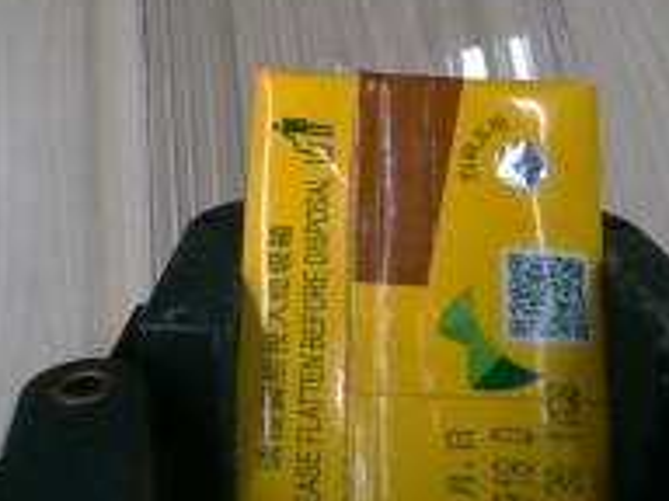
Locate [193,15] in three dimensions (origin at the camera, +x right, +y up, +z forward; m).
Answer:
(-0.067, 0.111, 0.351)

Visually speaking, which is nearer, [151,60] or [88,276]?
[88,276]

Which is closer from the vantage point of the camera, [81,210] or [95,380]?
[95,380]

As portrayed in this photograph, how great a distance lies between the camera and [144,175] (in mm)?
327

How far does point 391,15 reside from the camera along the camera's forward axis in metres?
0.36

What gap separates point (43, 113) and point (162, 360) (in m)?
0.29

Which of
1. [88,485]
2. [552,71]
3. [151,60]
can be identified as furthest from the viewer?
[552,71]

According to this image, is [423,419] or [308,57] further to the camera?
[308,57]

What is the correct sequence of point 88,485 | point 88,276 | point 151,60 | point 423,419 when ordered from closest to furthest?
point 88,485 < point 423,419 < point 88,276 < point 151,60

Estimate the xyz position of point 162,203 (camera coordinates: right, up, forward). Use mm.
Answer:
(-74, 20, 325)

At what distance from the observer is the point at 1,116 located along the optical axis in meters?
0.33

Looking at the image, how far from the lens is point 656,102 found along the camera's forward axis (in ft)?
1.21

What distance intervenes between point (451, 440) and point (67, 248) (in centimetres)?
26.9

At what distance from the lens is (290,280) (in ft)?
0.27

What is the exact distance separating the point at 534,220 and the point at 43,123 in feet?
0.96

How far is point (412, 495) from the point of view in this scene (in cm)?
7.6

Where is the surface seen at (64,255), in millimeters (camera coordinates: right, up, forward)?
(-112, -2, 314)

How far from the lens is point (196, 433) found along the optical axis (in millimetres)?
73

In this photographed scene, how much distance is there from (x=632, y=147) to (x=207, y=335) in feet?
1.09

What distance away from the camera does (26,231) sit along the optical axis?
1.034 ft

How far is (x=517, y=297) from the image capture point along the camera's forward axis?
8.0 centimetres

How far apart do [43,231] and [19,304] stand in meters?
0.03
